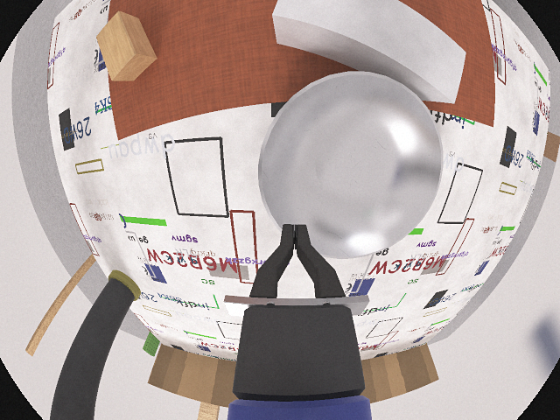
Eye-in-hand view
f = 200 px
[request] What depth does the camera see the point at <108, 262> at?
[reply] 31.3cm
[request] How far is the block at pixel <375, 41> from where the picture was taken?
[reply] 8.7cm
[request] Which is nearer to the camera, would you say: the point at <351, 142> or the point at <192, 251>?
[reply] the point at <351, 142>
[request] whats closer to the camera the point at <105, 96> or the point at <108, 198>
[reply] the point at <105, 96>
